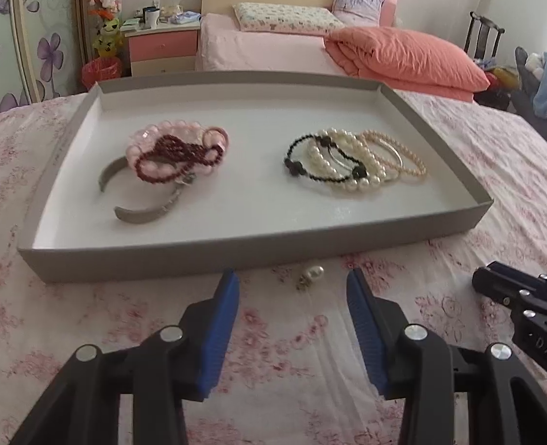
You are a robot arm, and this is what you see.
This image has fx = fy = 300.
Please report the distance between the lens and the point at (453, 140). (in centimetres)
Its depth is about 31.4 centimetres.
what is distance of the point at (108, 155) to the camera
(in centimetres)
Around 21.8 centimetres.
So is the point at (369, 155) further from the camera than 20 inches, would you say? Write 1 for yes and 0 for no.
0
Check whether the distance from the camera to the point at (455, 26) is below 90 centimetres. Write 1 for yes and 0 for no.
0
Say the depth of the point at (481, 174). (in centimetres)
Maybe 27.2 centimetres.
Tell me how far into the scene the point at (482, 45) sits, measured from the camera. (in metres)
It's about 1.739 metres away.
